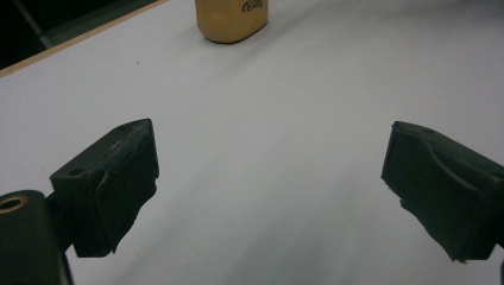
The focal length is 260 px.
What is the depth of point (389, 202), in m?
0.13
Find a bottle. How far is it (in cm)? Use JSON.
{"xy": [232, 19], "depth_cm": 26.4}
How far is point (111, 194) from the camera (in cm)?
7.0
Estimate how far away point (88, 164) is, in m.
0.07
